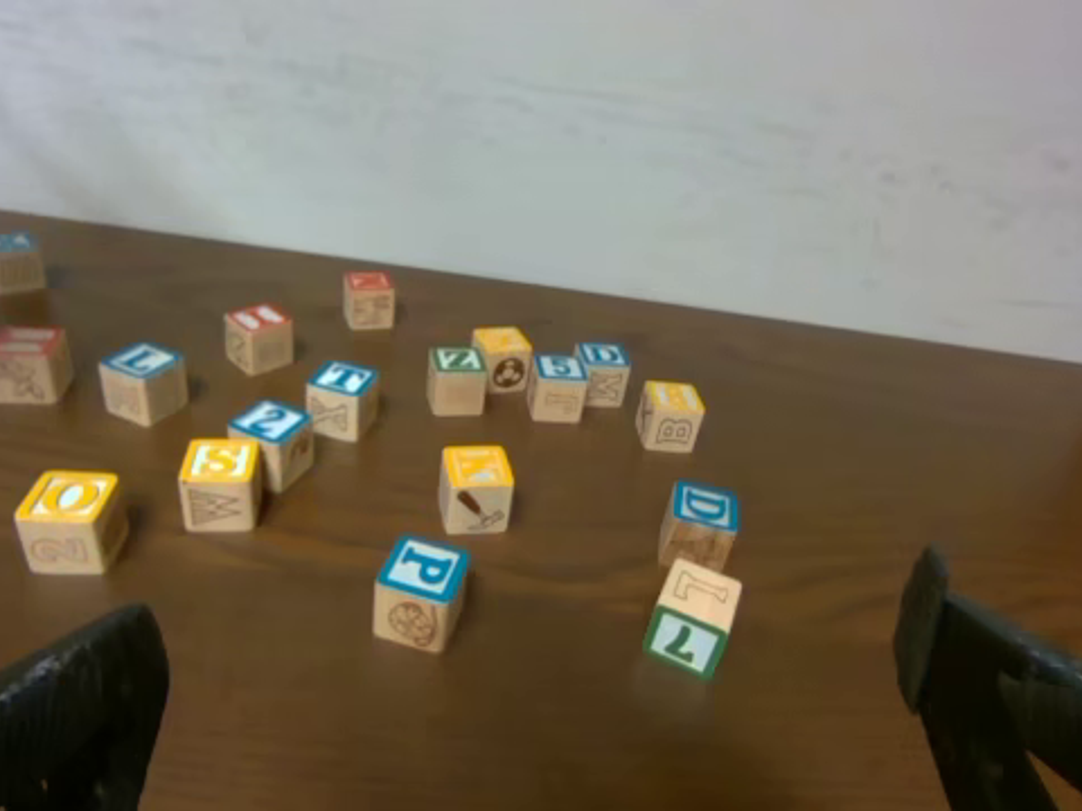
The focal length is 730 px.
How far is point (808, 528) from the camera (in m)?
0.393
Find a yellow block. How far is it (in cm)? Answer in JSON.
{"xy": [476, 462], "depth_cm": 34.4}
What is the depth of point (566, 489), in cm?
39.0
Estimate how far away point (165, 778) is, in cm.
8.9
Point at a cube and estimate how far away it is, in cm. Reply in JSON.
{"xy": [427, 566], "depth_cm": 28.7}
